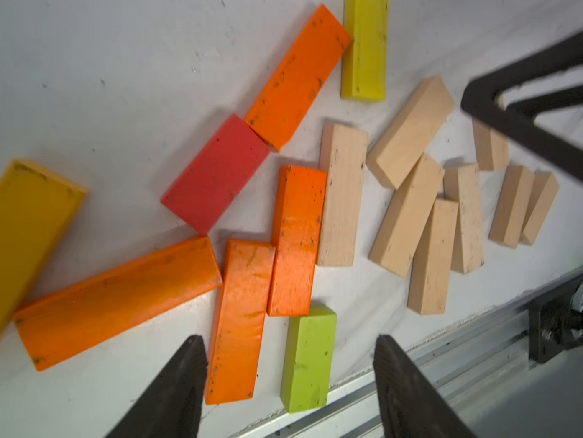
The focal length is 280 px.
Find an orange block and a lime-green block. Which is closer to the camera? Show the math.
Orange block: pixel (237, 327), depth ≈ 16.4 cm
Lime-green block: pixel (308, 357), depth ≈ 18.7 cm
Compare the depths: 16.4 < 18.7
Closer to the camera: orange block
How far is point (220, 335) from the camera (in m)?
0.16
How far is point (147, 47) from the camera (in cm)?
14.8
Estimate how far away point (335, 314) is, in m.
0.19
